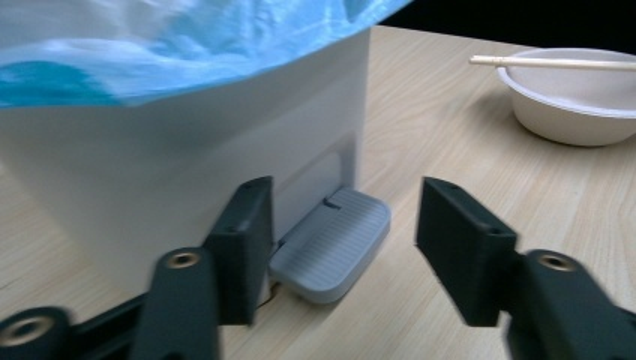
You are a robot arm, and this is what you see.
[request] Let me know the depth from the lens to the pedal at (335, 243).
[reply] 6.5 inches.
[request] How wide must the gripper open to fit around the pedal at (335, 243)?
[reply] 1.6 inches.
